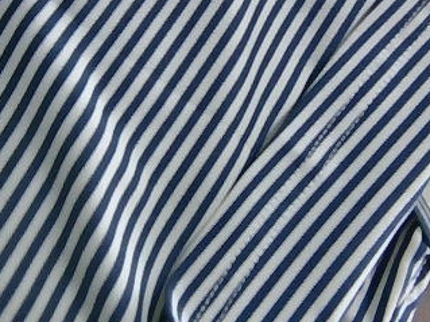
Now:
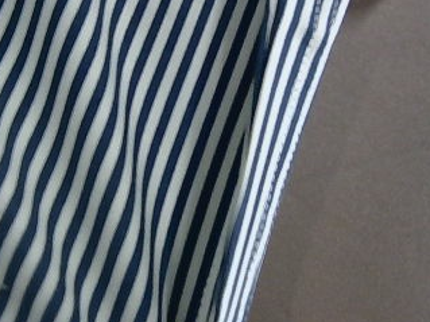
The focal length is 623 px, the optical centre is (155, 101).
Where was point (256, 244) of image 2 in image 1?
out of view
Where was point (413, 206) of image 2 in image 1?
out of view
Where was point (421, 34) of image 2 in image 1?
out of view
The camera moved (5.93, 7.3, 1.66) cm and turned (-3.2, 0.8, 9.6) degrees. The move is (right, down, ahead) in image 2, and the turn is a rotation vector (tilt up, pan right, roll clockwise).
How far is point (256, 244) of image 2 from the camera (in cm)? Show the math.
Same point in image 1: out of view, so can't triangulate
Depth by eye ≈ 18.1 cm
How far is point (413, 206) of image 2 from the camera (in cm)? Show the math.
Same point in image 1: out of view, so can't triangulate
Depth by eye ≈ 20.9 cm
